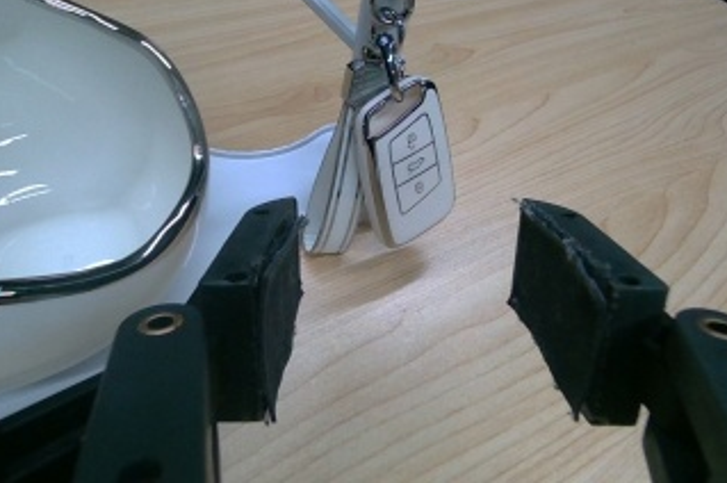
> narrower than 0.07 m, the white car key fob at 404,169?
Yes
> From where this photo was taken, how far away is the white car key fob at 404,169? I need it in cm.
The depth is 19.6 cm.
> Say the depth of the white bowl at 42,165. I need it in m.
Around 0.195 m.
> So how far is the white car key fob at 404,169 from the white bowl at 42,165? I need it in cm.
They're about 14.4 cm apart.
